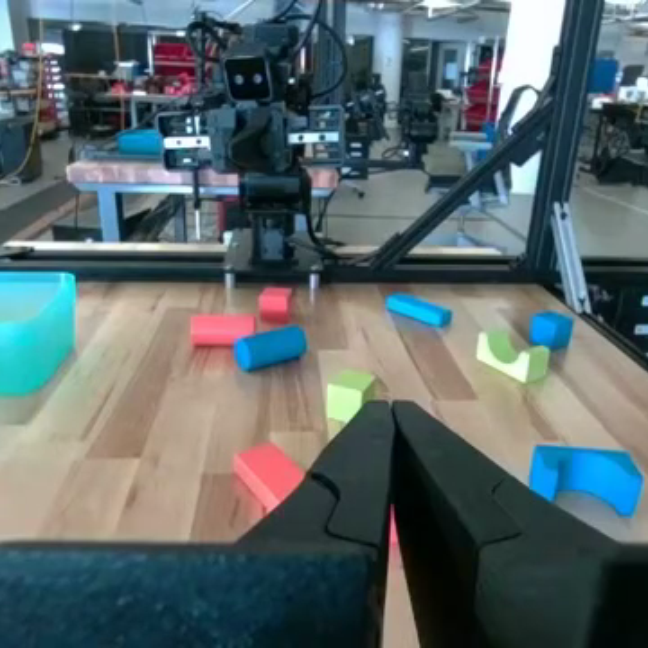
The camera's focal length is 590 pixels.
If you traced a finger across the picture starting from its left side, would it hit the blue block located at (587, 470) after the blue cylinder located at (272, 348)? yes
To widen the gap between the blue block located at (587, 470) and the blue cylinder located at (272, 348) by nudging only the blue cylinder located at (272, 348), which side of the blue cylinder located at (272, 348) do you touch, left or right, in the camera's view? right
